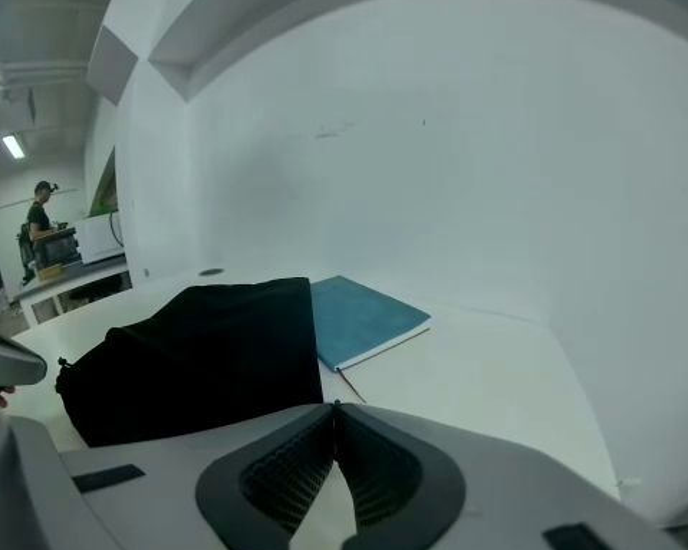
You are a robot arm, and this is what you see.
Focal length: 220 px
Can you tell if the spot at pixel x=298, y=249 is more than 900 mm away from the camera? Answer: No
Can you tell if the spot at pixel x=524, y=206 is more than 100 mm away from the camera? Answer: Yes
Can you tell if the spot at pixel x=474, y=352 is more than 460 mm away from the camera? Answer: No
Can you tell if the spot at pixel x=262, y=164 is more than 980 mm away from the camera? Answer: No
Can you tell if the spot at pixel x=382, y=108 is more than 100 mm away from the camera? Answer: Yes
